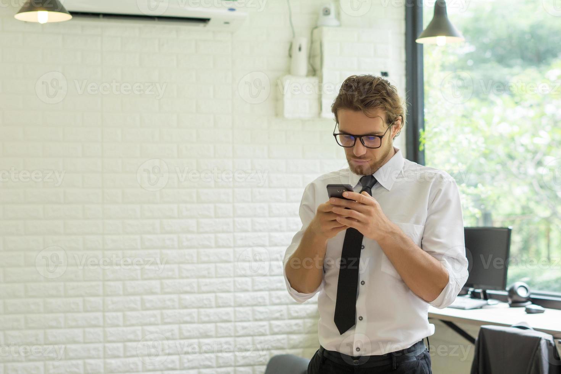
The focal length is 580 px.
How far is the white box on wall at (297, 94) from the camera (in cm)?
364.3
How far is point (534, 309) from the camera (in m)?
3.084
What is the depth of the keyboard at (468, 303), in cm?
329.5
